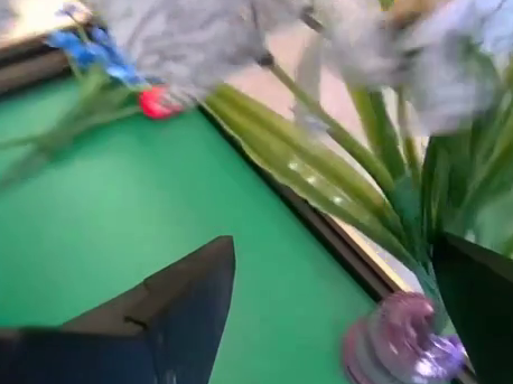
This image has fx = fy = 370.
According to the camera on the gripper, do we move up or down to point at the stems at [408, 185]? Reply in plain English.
Up in the wrist-cam view.
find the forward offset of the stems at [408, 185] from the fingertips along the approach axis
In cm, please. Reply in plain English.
1.3 cm more.
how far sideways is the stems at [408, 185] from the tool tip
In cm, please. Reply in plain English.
Best guess: 2.5 cm to the right.
